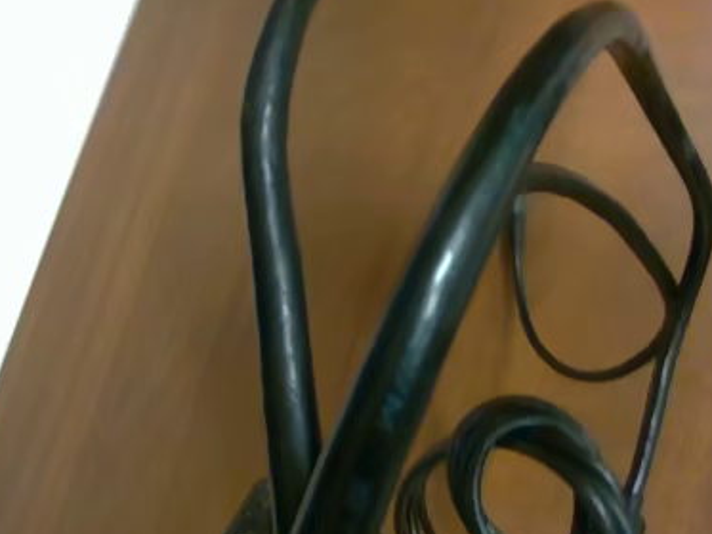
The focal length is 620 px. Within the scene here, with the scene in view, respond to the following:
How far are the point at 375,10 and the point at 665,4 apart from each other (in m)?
0.213

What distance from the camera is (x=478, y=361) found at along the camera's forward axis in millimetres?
397

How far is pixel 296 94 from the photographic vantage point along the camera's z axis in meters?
0.528

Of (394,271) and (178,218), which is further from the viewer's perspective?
(178,218)

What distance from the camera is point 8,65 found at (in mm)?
558

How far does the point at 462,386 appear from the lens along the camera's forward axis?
397mm

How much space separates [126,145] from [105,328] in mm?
186

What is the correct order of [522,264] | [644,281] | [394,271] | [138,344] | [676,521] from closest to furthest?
[676,521] < [644,281] < [522,264] < [394,271] < [138,344]

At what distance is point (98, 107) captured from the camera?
2.111ft

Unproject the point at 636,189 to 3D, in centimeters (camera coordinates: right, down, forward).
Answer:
(16.9, -4.6, 38.7)

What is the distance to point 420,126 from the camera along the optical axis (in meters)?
0.465

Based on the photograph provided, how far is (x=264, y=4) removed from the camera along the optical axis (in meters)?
0.577

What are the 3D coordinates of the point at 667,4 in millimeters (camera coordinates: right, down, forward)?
(197, -166, 413)

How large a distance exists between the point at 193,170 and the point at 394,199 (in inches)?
7.99

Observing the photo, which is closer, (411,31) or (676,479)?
(676,479)

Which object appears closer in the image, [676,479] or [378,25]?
[676,479]

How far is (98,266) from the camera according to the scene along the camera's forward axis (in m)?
0.577

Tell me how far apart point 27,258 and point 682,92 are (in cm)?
58.0

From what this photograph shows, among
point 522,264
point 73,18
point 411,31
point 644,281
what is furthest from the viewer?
point 73,18

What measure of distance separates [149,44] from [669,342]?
55.0 centimetres

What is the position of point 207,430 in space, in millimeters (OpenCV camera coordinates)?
(-116, 127, 470)

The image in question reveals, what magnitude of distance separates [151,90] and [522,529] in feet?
1.682

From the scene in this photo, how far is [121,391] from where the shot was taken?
520 millimetres
